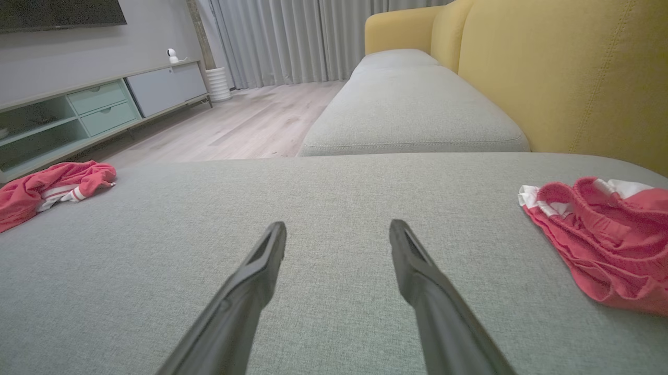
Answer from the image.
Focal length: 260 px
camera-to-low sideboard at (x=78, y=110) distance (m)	1.6
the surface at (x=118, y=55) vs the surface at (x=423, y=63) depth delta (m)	0.7
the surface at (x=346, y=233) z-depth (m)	0.3
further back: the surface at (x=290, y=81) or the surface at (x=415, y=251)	surface at (x=290, y=81)
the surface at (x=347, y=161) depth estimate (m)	0.4
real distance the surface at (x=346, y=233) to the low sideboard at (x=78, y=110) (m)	2.3
